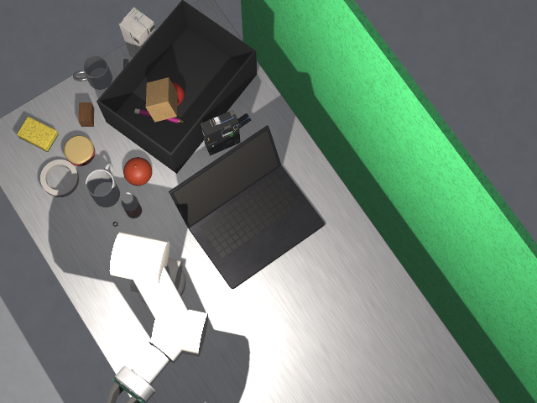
Seen from the camera, the laptop at pixel (245,209) lies at a depth of 2.75 m.
The estimated depth of pixel (25,88) from the camera is 3.76 m.
Of the pair the box at pixel (161,99) and pixel (195,344), the one farther out is the box at pixel (161,99).
